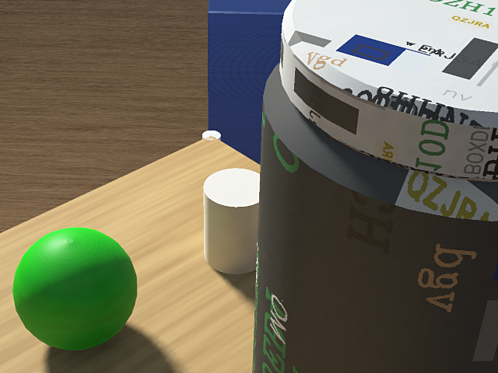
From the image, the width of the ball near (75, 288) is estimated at 3.8 centimetres.
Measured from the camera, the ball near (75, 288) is 25.8 centimetres away.
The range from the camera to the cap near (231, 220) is 30.0 centimetres.
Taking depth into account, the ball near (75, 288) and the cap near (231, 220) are 6.5 centimetres apart.
